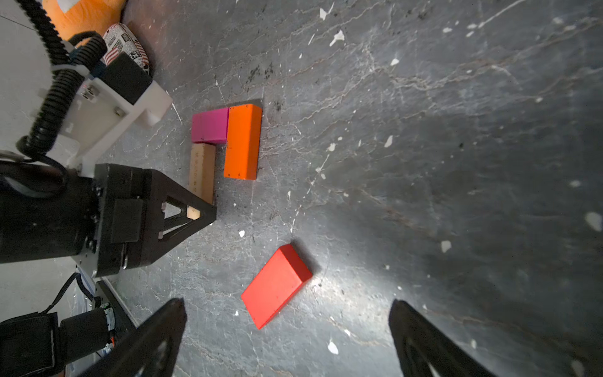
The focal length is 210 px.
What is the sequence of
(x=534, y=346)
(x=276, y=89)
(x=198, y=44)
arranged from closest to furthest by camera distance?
1. (x=534, y=346)
2. (x=276, y=89)
3. (x=198, y=44)

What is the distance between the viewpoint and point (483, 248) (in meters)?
0.103

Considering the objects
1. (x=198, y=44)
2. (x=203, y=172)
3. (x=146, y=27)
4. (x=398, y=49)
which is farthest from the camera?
(x=146, y=27)

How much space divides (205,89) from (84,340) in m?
0.412

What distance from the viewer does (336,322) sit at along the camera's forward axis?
145 mm

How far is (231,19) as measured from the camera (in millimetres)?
218

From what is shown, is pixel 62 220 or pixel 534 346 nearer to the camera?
pixel 534 346

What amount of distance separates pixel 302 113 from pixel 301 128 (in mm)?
11

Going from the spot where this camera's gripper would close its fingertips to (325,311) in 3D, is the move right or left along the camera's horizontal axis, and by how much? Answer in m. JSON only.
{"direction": "right", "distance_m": 0.024}

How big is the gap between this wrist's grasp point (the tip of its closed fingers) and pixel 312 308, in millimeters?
71

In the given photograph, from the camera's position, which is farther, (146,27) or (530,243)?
(146,27)

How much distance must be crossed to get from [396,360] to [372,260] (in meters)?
0.053

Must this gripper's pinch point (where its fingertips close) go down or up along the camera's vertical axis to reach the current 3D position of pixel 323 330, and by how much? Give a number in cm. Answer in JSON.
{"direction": "down", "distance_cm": 4.4}

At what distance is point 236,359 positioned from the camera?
201 millimetres

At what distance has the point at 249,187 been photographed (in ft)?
0.647

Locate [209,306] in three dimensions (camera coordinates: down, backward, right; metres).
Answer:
(0.117, -0.226, -0.086)

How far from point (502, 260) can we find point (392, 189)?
5.7 cm

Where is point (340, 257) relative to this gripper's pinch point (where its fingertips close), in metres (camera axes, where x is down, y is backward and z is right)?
(-0.007, -0.050, 0.034)

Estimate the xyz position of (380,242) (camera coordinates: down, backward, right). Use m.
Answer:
(0.031, -0.130, 0.056)

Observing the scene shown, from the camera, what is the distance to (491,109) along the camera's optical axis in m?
0.103

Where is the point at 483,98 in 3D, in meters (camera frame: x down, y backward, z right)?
(-0.042, -0.105, 0.096)

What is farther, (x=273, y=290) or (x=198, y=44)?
(x=198, y=44)

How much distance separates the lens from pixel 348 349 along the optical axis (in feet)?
0.459

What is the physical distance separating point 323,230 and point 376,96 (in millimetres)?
91

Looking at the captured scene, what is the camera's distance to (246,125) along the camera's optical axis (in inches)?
7.10

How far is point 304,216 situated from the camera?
0.162 m

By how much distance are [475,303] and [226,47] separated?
10.79 inches
